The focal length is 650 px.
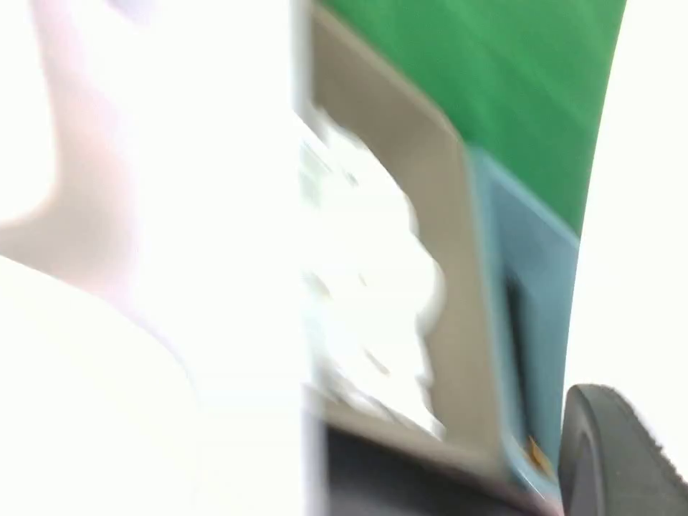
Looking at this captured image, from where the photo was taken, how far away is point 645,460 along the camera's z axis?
88 mm

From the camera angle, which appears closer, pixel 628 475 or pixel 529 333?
pixel 628 475

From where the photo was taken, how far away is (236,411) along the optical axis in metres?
0.297

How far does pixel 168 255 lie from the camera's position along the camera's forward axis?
0.383 meters

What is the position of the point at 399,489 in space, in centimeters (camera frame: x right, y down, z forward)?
(4.3, 18.1, 50.3)

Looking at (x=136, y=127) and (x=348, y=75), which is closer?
(x=136, y=127)

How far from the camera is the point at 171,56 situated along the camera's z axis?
0.457m

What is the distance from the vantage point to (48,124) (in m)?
0.322

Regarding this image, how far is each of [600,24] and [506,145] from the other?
0.148 metres

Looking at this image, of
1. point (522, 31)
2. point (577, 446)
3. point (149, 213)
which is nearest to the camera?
point (577, 446)

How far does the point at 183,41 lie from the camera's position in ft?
1.475

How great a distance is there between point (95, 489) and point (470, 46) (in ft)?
1.386

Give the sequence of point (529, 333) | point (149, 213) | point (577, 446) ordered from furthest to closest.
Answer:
point (529, 333) > point (149, 213) > point (577, 446)

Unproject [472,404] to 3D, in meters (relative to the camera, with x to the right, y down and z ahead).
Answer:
(0.104, 0.118, 0.515)

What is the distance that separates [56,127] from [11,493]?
17.9 centimetres

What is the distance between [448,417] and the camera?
1.708 feet

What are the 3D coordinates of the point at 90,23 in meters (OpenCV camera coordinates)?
(-0.177, -0.164, 0.469)

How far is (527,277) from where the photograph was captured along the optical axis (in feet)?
2.555

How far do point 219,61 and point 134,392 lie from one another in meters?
0.215

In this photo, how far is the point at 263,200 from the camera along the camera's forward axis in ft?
1.078

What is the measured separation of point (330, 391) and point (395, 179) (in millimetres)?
261

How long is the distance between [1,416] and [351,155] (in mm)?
357

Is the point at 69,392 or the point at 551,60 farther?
the point at 551,60
